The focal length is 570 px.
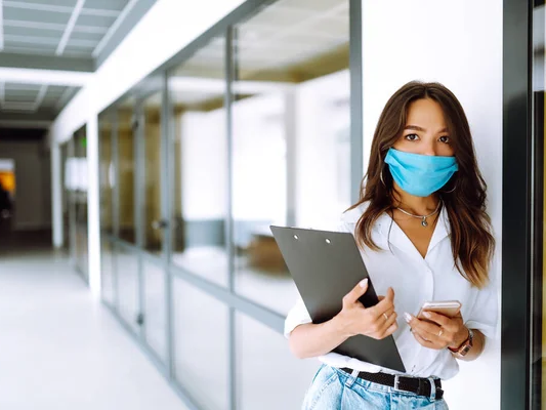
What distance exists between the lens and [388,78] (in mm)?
2052

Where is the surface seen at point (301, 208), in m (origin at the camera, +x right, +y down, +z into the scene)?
(0.15, 0.02, 2.92)

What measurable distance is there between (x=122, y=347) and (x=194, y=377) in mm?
1687

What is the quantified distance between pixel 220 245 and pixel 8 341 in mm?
3560

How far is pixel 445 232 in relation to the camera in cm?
151

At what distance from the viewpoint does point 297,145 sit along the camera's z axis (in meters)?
2.96

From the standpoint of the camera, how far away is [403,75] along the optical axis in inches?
77.8

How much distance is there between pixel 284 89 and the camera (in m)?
3.11

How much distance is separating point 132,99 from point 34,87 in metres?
5.14

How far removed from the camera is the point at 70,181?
1239 centimetres

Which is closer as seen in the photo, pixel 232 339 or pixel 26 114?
pixel 232 339

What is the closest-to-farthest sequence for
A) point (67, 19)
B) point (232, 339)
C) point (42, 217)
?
point (232, 339), point (67, 19), point (42, 217)

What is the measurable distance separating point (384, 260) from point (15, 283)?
31.0ft

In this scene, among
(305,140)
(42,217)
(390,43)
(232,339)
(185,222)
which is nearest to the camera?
(390,43)

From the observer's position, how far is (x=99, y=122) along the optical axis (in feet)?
26.7

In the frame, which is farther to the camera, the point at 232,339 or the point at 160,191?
the point at 160,191

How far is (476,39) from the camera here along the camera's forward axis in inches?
66.1

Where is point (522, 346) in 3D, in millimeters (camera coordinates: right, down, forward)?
(698, 396, 1597)

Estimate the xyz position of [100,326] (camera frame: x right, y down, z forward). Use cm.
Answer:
(-206, 145, 672)

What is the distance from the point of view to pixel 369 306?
1336 millimetres

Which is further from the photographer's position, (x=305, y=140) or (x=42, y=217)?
(x=42, y=217)

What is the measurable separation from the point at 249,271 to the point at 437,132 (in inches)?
85.5

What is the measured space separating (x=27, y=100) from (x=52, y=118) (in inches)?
96.9
